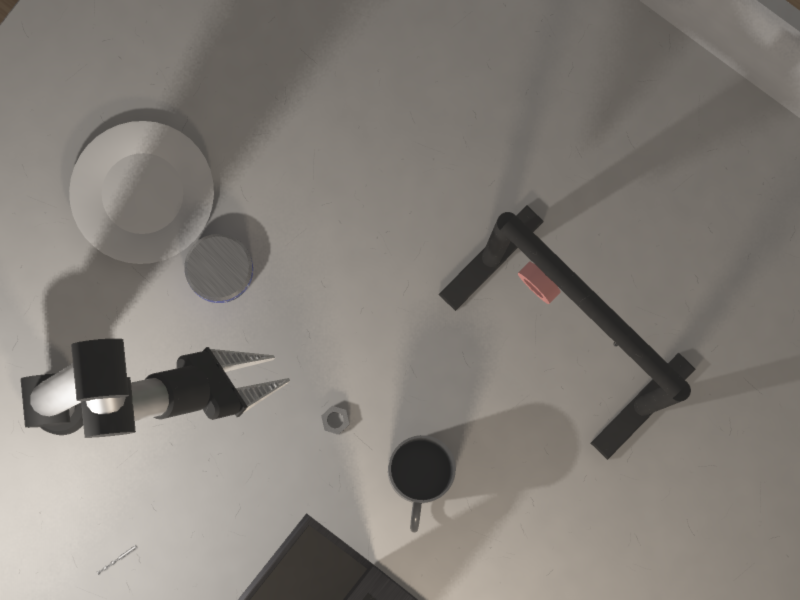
Question: Give me the depth of the mug at x=421, y=472.
Answer: 276 cm

Question: Give me the depth of the plate at x=141, y=192.
Answer: 279 cm

Question: Give me the depth of the can at x=218, y=268.
Answer: 275 cm

Question: Give me the depth of point x=305, y=579.
Answer: 264 cm

Question: Give me the depth of point x=283, y=116.
Answer: 281 cm

Question: Give me the depth of point x=152, y=171.
Answer: 280 cm

Question: How distant is the plate at x=141, y=192 from the mug at x=421, y=472?
Answer: 50 cm

